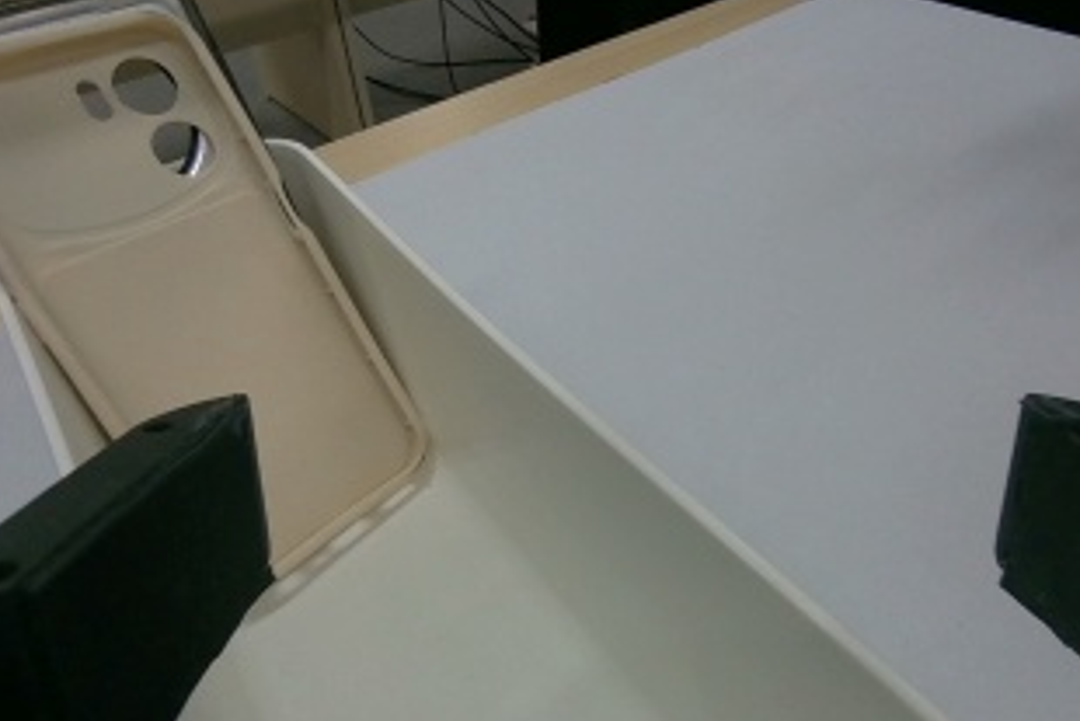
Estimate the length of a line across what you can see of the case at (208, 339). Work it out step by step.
Physical size ≈ 18.2 cm
Edges: (11, 0), (326, 542)
Size in pixels = sqrt((326 - 11)^2 + (542 - 0)^2) = 627 px
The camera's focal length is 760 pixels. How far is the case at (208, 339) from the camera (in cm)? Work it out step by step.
Depth = focal length * physical size / size in pixels = 760 * 18.2 / 627 = 22.1 cm
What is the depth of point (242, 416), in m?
0.084
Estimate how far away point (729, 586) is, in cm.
14.4
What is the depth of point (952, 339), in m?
0.317
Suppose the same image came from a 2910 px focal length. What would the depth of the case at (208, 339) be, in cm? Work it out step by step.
Depth = focal length * physical size / size in pixels = 2910 * 18.2 / 627 = 84.5 cm
